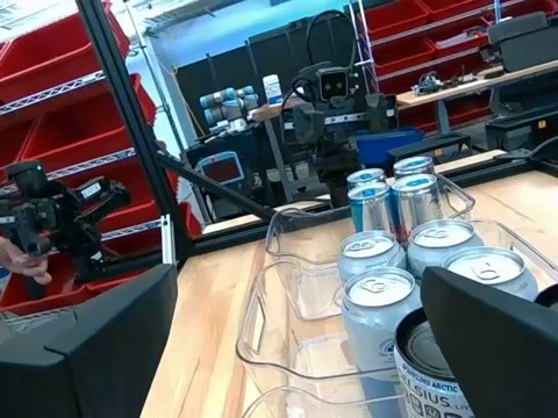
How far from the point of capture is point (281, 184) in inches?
122.14

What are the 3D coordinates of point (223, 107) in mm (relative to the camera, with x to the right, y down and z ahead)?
(-411, -753, 2779)

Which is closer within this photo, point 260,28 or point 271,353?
point 271,353

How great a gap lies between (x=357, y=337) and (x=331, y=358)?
0.139 m

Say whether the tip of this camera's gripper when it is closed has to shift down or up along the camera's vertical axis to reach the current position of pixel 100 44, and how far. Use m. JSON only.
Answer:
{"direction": "up", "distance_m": 0.324}

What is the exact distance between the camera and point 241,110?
2.804 m

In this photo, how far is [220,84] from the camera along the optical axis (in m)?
3.592

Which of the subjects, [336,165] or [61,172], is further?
[61,172]

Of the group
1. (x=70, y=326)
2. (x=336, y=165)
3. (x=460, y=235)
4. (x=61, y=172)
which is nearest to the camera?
(x=70, y=326)

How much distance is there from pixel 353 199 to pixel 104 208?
0.662 meters

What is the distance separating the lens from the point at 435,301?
0.330 ft

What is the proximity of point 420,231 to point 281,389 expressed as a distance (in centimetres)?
21.3

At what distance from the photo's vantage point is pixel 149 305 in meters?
0.085

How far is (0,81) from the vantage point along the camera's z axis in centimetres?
150.5

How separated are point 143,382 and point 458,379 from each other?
2.93 inches

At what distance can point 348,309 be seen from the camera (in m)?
0.297

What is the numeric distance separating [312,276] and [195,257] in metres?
0.312

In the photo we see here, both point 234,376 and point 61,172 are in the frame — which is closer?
point 234,376

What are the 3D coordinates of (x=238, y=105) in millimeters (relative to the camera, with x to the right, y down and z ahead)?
(-299, -769, 2780)

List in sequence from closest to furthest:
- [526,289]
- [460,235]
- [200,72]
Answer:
[526,289] → [460,235] → [200,72]

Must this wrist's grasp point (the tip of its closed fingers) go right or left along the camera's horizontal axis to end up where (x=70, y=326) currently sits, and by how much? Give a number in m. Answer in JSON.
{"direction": "left", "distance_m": 0.044}

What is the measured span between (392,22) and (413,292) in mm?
3534

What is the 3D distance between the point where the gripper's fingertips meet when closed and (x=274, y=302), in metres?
0.455

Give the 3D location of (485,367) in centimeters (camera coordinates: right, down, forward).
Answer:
(4.4, 3.4, 8.1)

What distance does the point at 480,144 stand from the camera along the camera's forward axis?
2.766 m

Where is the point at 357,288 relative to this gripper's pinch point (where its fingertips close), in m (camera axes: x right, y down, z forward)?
(0.057, 0.045, 0.198)

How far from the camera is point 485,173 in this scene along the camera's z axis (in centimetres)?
75.3
